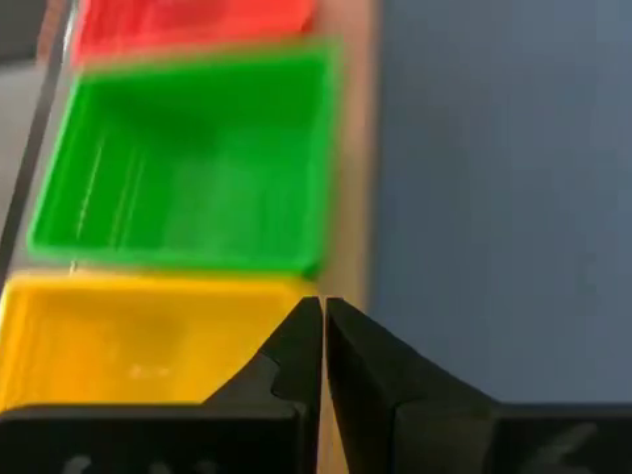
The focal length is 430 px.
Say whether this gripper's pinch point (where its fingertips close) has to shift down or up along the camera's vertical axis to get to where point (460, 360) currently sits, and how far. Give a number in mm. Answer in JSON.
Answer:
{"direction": "down", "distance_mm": 52}

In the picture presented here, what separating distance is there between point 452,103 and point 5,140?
1.747 metres

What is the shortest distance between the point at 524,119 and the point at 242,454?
0.301 meters

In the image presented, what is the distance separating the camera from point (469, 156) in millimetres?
285

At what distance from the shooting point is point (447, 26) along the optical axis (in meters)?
0.314

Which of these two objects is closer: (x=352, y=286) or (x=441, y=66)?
(x=352, y=286)

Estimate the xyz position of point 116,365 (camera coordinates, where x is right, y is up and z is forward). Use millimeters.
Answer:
(-119, -76, 244)

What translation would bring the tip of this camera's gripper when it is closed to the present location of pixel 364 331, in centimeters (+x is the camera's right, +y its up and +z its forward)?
(0.8, 0.2, -2.5)

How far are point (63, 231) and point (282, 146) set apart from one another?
0.137m

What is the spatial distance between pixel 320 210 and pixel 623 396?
0.636 ft

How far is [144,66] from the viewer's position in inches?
8.92

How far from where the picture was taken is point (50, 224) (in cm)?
21.5

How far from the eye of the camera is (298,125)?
0.259 meters

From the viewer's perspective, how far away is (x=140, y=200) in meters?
0.268

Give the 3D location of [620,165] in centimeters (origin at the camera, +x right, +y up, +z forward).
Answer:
(18.0, 4.3, 26.5)

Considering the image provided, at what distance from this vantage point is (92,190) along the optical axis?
0.240 metres

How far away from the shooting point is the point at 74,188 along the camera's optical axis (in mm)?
229

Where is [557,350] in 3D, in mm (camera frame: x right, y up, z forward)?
(134, -64, 247)

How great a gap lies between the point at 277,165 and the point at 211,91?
5.9 centimetres

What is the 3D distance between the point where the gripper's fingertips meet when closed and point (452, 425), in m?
0.067

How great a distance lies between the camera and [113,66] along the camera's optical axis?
9.10 inches

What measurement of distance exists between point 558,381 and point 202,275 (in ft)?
0.664

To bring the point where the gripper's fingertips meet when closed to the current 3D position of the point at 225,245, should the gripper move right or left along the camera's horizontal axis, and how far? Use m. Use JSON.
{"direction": "left", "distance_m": 0.057}
